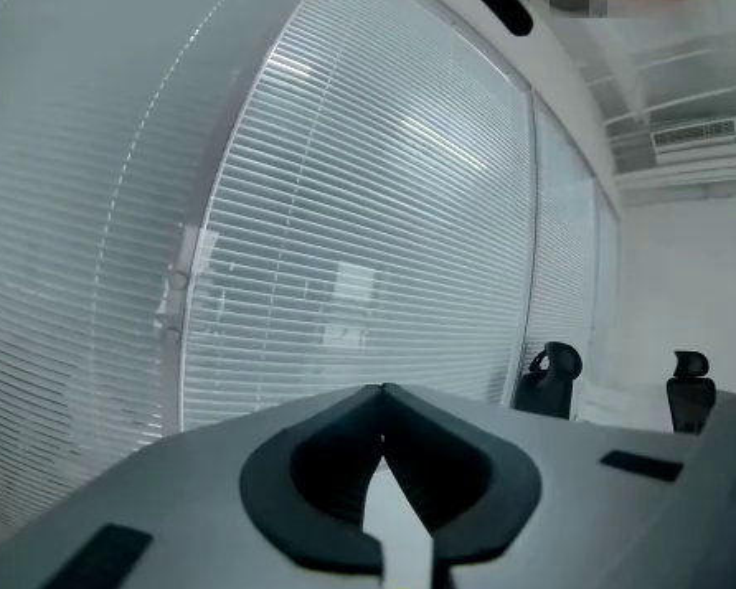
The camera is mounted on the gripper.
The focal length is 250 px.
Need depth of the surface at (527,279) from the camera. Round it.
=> 0.87 meters
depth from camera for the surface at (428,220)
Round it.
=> 0.62 meters
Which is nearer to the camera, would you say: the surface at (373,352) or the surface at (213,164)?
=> the surface at (213,164)
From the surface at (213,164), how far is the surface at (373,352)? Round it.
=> 0.51 meters
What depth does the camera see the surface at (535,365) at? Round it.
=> 0.91 meters
